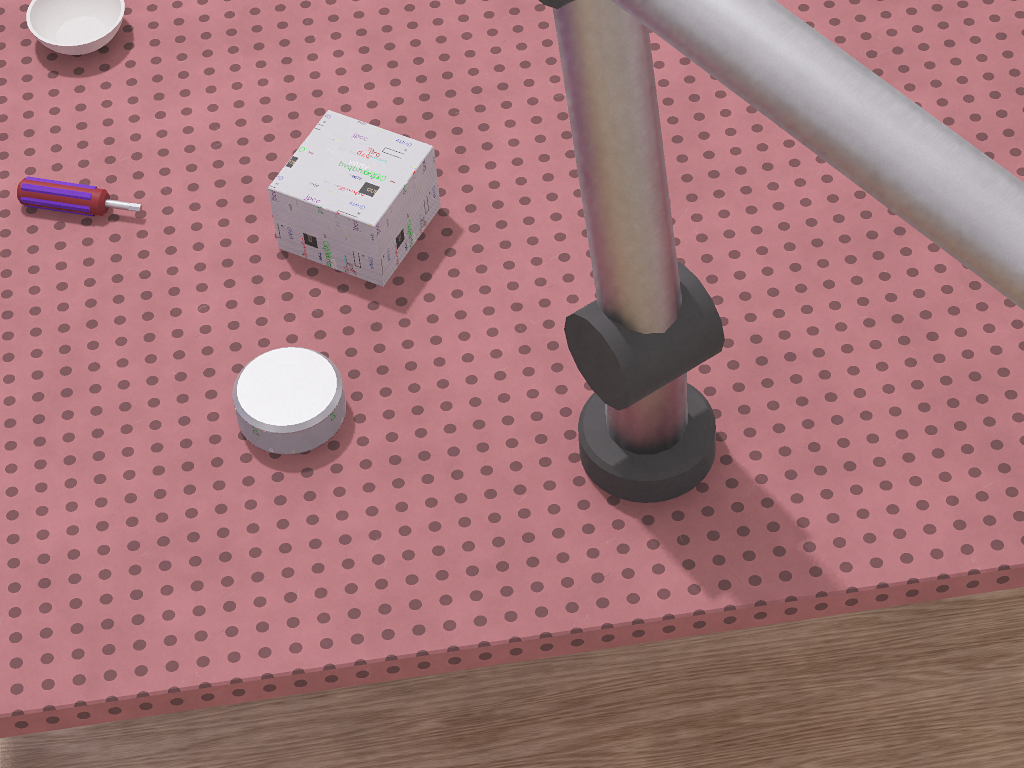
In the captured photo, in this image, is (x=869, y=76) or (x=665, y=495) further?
(x=665, y=495)

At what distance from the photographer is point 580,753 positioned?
286.3 centimetres

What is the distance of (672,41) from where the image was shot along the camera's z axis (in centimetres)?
166.6

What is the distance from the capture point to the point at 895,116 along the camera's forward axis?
5.252ft

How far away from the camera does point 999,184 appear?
5.184 ft

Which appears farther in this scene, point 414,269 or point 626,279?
point 414,269

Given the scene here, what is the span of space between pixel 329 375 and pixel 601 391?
239 millimetres

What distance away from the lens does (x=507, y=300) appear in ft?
7.105

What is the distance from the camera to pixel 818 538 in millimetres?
2002

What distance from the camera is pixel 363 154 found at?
217.5 cm

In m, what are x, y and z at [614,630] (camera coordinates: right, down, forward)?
(0.075, 0.179, 1.968)

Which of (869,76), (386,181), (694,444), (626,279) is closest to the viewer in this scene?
(869,76)

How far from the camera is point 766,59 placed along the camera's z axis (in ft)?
5.332

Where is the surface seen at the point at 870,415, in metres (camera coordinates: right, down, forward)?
(0.274, 0.024, 2.072)

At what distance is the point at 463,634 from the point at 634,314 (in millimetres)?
269

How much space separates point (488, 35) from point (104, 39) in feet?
1.093

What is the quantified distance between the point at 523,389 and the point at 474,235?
0.552ft
